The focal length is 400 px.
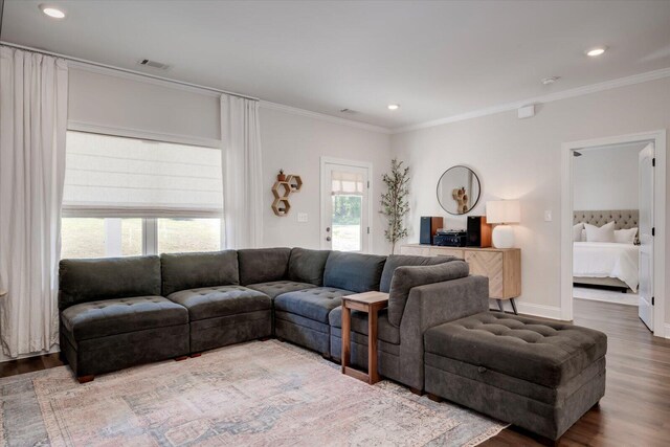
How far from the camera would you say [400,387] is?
283cm

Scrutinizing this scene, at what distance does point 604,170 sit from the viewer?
27.6 feet

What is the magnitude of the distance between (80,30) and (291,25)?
1.68 m

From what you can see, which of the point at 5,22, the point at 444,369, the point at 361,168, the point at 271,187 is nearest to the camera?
the point at 444,369

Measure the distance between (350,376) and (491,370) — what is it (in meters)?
1.13

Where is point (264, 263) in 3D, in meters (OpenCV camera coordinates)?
(-0.81, 0.46, 4.61)

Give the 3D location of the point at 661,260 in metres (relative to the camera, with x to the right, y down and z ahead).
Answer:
(3.28, 0.37, 4.03)

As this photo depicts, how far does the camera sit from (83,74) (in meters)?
3.81

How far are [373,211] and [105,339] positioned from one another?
4255 mm

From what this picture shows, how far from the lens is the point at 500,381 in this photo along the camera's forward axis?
223 centimetres

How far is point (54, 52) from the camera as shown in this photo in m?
3.58

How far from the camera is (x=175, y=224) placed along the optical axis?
4410 mm

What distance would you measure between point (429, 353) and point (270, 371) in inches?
50.5

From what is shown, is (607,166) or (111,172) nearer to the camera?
(111,172)

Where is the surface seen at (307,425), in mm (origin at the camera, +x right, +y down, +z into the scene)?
(-159, 1161, 2303)

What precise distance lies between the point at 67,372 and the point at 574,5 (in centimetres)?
461

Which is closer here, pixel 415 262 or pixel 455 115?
pixel 415 262

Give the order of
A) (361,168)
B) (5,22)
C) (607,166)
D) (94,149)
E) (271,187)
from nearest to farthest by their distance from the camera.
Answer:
(5,22), (94,149), (271,187), (361,168), (607,166)

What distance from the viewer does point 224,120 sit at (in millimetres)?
4676

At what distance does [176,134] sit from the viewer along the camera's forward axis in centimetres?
438

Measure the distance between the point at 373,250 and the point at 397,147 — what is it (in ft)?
5.82

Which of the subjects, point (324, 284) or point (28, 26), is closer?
point (28, 26)

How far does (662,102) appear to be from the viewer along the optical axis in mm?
4004
